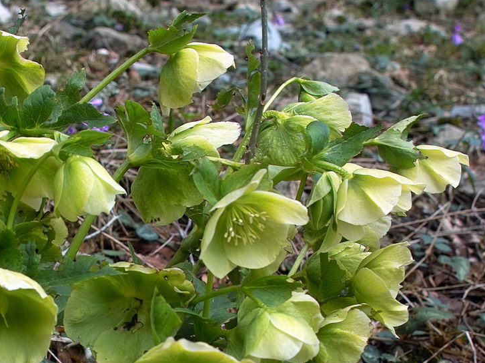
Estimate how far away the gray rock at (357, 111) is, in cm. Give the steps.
Edges: (354, 92), (366, 126)
Real size: about 3.8 cm
Size in pixels = sqrt((366 - 354)^2 + (126 - 92)^2) = 36 px
Focal length: about 1370 px
Depth = focal length * real size / size in pixels = 1370 * 3.8 / 36 = 144.6 cm
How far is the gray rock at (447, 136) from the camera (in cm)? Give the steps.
Edges: (436, 127), (462, 139)
Real size: about 3.0 cm
Size in pixels = sqrt((462 - 436)^2 + (139 - 127)^2) = 29 px
Depth = focal length * real size / size in pixels = 1370 * 3.0 / 29 = 141.7 cm
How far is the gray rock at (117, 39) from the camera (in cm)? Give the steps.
Edges: (88, 32), (142, 48)
Real size: about 6.6 cm
Size in pixels = sqrt((142 - 88)^2 + (48 - 32)^2) = 56 px
Depth = focal length * real size / size in pixels = 1370 * 6.6 / 56 = 161.5 cm
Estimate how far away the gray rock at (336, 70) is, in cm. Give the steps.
Edges: (301, 70), (371, 70)
Real size: about 8.4 cm
Size in pixels = 371 - 301 = 70 px
Depth = focal length * real size / size in pixels = 1370 * 8.4 / 70 = 164.4 cm
